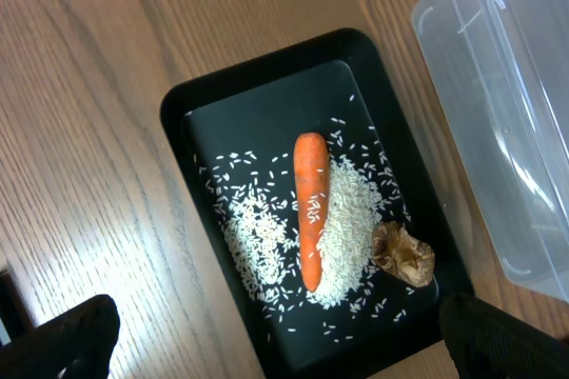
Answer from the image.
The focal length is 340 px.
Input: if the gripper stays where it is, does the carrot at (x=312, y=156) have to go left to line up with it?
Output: yes
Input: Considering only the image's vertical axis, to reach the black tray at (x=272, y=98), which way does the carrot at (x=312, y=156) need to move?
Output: up
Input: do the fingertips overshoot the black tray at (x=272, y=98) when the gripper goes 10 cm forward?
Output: no
